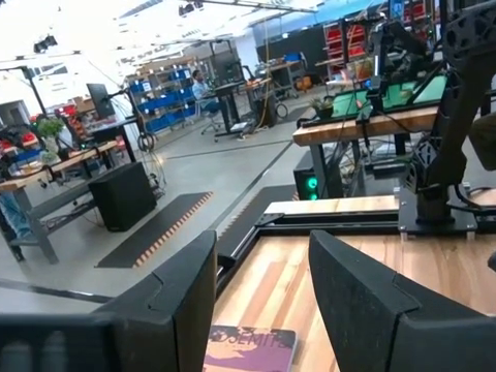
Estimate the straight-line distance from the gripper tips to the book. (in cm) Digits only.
43.1
